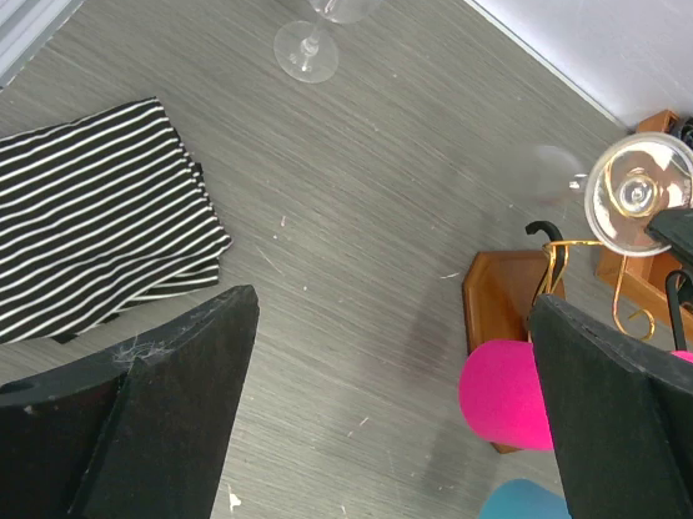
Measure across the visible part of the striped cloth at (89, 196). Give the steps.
Actual span ≈ 15.6 cm
Opposite edges: (69, 124), (121, 311)
Apparent span = √((121 - 69)² + (311 - 124)²) = 194 px
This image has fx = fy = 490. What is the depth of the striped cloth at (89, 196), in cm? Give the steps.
Distance from the camera = focal length × actual span / apparent span = 490 × 15.6 / 194 = 39.4 cm
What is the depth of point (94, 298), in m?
0.373
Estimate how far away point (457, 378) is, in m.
0.513
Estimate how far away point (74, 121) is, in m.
0.396
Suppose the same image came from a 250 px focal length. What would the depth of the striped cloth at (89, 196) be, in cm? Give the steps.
Distance from the camera = focal length × actual span / apparent span = 250 × 15.6 / 194 = 20.1 cm
